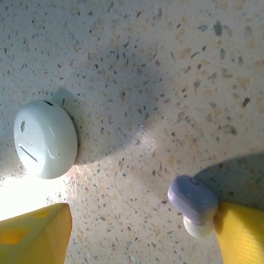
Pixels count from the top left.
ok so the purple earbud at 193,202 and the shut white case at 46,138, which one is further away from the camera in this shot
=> The shut white case
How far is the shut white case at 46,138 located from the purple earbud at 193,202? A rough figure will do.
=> ~84 mm
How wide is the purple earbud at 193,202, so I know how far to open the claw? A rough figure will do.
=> ~16 mm
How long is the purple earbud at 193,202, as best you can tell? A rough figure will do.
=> ~29 mm
